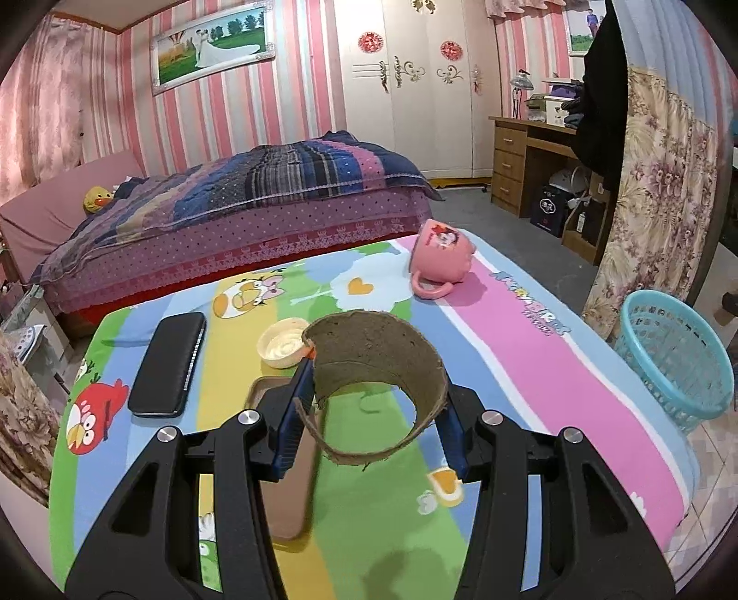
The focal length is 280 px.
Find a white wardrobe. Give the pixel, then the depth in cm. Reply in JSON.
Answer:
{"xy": [410, 87], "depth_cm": 195.1}

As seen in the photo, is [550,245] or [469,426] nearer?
[469,426]

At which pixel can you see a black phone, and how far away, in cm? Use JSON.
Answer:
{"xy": [169, 364], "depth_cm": 26.0}

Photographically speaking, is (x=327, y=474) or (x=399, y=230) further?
(x=399, y=230)

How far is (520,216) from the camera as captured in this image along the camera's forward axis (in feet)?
6.106

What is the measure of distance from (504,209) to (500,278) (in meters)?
1.980

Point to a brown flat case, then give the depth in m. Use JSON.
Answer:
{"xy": [295, 484], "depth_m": 0.175}

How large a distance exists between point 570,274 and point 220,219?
5.409 ft

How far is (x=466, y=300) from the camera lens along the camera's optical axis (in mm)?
339

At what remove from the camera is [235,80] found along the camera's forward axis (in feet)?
6.474

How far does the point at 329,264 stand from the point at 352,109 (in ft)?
6.994

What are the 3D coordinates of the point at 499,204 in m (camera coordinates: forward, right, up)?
(2.057, 1.056, 0.721)

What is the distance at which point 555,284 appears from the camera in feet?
3.856

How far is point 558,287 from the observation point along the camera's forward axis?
1153mm

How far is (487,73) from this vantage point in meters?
1.952

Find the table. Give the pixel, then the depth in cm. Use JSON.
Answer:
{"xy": [507, 350], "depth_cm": 26.7}

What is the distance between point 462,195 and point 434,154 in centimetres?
46.7

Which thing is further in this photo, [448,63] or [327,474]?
[448,63]

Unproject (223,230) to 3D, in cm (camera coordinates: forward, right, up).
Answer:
(95.3, -54.5, 23.8)

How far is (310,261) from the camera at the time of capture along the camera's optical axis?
422 mm

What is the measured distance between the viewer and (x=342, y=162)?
1.019 metres

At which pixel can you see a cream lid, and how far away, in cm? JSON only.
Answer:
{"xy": [283, 344], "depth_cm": 28.6}

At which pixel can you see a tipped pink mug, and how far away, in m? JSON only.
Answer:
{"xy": [442, 258], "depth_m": 0.335}
